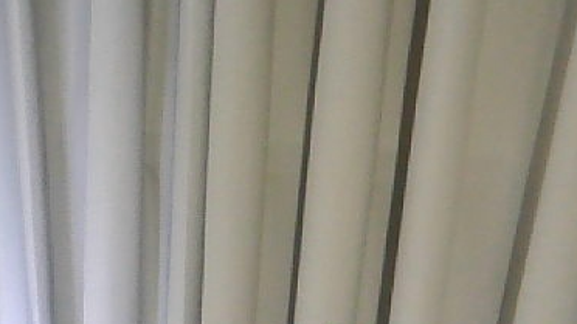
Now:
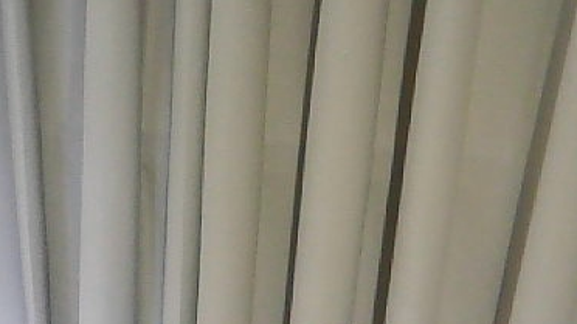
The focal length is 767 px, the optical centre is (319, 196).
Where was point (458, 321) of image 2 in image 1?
[460, 323]
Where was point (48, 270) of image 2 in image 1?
[52, 270]
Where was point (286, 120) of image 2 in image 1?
[289, 121]
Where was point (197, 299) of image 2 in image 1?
[200, 300]
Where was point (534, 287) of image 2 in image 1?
[537, 289]
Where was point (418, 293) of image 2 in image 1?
[420, 295]
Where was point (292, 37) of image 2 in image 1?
[295, 39]
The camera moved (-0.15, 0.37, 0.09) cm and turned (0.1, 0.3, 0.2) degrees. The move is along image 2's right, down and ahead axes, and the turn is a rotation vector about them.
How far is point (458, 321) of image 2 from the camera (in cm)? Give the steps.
Match in image 1: (460, 323)
Lens distortion: small
With the camera's turn undone = (460, 323) rotated by (-0.1, -0.3, -0.2) degrees = (456, 324)
Disparity in y = 324 − 321 = 3 px, too small to triangulate
Depth by eye ≈ 87.5 cm
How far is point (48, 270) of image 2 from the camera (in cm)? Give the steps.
Match in image 1: (52, 270)
Lens distortion: small
With the camera's turn undone = (52, 270) rotated by (-0.1, -0.3, -0.2) degrees = (48, 272)
Disparity in y = 272 − 270 = 2 px, too small to triangulate
Depth by eye ≈ 84.6 cm
